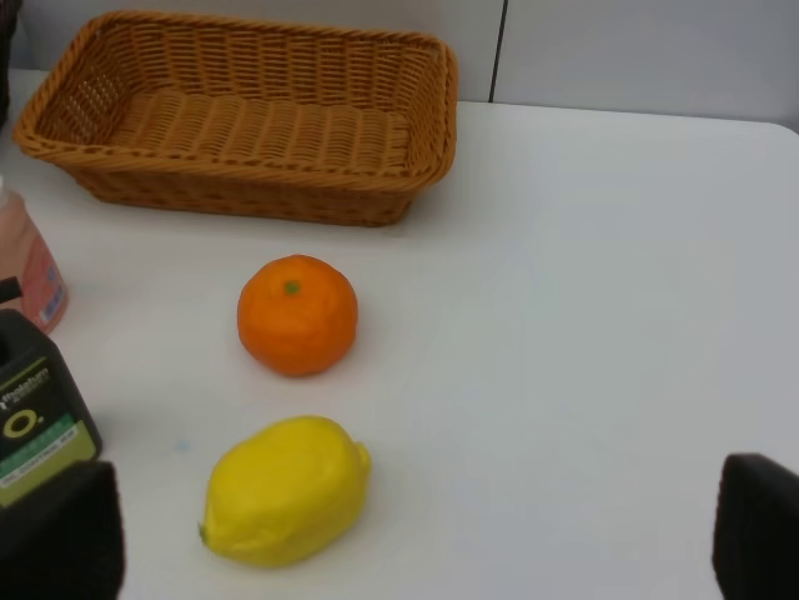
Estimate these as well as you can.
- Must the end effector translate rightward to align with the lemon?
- nope
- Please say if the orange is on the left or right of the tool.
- left
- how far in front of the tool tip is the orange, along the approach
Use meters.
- 0.306 m
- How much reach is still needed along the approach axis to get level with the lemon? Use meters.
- 0.196 m
